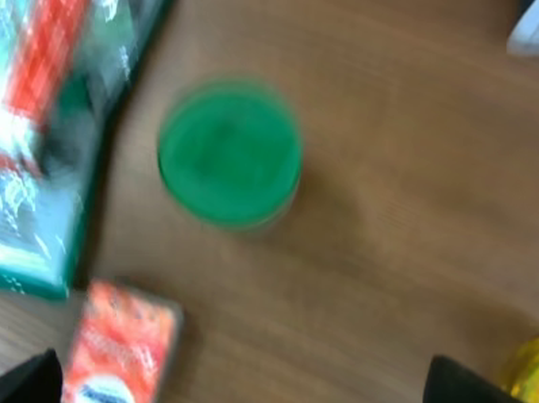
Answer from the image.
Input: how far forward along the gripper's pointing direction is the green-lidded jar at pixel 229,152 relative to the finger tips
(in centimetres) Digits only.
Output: 12
